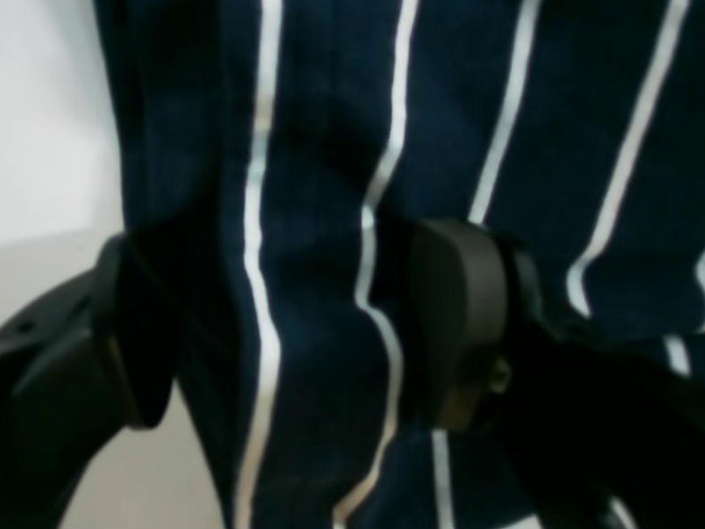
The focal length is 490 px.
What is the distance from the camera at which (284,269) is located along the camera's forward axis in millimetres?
97

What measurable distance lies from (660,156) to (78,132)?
13.3cm

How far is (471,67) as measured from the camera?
104mm

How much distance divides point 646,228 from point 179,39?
0.112 meters

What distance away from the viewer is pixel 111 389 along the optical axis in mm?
78

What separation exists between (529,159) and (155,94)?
8.0cm

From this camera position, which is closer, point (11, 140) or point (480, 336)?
point (480, 336)

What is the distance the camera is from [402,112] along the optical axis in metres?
0.100

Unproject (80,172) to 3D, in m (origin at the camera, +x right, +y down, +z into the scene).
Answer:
(-0.064, -0.022, 0.111)

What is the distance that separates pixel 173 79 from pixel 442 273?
6.4 centimetres

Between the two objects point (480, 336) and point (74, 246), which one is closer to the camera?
point (480, 336)

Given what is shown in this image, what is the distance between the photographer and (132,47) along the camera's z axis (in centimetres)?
9.7

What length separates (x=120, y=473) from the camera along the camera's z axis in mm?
121

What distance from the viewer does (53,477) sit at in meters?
0.071

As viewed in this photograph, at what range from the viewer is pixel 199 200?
9.7 centimetres

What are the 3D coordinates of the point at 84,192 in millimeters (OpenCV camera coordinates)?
(-64, -17, 112)

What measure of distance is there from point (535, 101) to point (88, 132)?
10.1 centimetres

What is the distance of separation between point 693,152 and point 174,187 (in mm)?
115

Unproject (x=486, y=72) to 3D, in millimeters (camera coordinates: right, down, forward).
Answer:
(27, -40, 105)

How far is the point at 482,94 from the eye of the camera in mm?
106

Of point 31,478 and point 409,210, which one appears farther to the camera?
point 409,210
